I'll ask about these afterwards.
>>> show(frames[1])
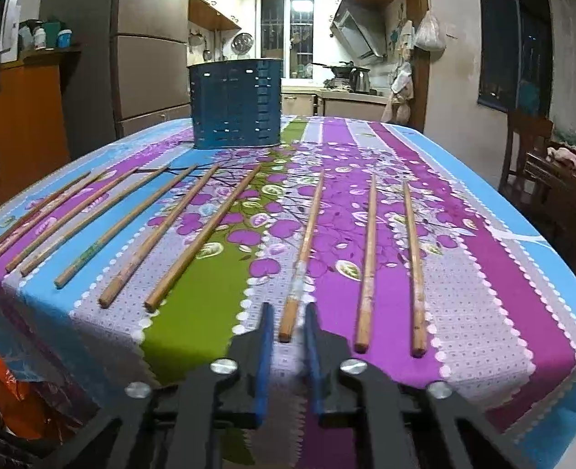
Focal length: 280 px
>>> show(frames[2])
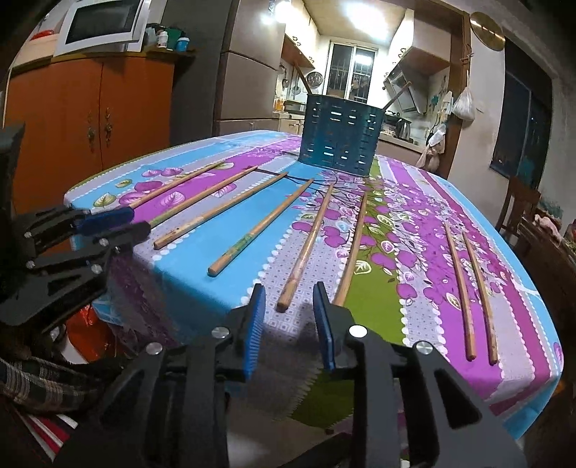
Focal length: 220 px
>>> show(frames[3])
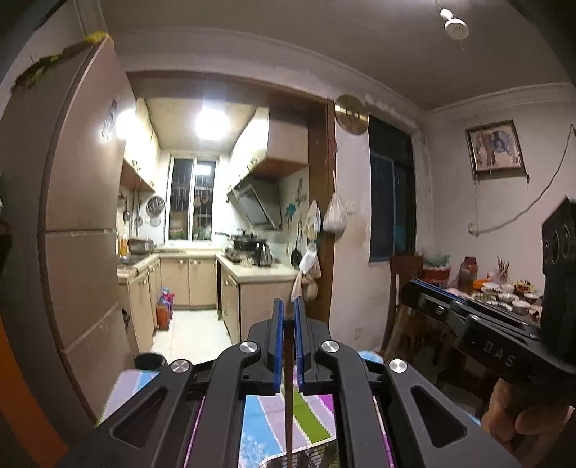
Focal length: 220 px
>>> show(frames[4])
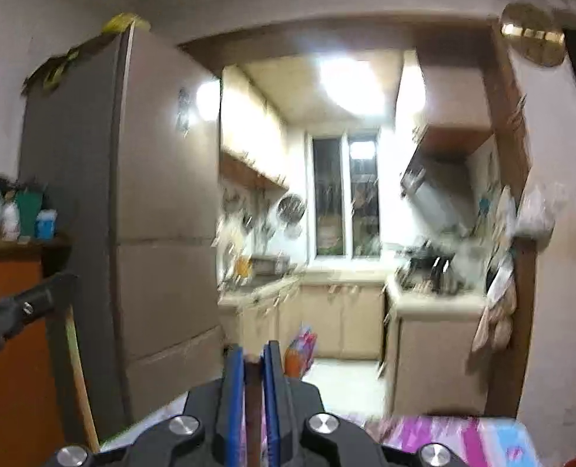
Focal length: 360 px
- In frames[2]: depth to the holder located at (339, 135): 0.370 m.
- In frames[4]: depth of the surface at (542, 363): 1.191 m.
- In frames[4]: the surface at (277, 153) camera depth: 3.297 m.
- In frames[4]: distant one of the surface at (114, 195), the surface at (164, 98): The surface at (164, 98).
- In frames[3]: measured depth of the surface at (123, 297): 1.189 m.
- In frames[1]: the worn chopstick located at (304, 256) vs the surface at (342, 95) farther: The surface at (342, 95).
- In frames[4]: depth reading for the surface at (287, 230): 3.697 m.
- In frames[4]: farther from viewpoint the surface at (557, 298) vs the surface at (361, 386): The surface at (361, 386).
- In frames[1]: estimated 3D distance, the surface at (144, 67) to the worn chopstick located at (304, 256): 1.177 m.
